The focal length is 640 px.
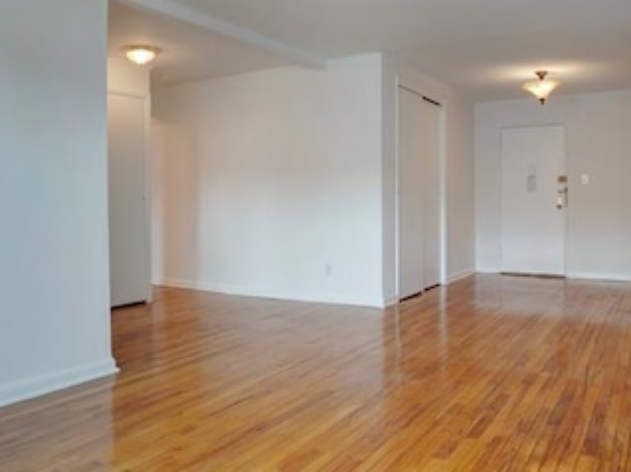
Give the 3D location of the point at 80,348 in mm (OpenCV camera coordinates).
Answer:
(-1364, 647, 3666)

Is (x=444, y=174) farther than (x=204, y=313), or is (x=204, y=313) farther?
(x=444, y=174)

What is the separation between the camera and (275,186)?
263 inches

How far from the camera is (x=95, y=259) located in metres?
3.74

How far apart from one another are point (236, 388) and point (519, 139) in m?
6.58

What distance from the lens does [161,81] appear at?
23.0ft

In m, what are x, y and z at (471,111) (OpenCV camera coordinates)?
(2.15, -1.75, 9.00)

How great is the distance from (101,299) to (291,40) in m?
2.81

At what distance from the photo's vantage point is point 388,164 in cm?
623

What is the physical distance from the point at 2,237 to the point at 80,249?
512mm

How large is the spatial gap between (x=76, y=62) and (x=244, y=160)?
3.39 metres

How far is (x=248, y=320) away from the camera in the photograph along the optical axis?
5537mm

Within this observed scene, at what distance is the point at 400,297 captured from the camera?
652 cm

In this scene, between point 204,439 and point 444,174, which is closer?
point 204,439

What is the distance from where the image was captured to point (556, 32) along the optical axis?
517 cm

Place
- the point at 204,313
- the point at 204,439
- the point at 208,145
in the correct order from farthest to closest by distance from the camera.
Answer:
the point at 208,145 > the point at 204,313 > the point at 204,439

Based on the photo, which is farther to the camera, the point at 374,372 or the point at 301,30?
the point at 301,30

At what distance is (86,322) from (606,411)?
9.18 ft

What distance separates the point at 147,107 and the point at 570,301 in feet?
15.5

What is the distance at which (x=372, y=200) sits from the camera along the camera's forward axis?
6121mm

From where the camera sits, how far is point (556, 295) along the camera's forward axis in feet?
23.3

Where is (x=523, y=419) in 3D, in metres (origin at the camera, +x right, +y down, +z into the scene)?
(0.97, 0.86, 3.18)

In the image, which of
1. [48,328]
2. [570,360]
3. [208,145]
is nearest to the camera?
[48,328]
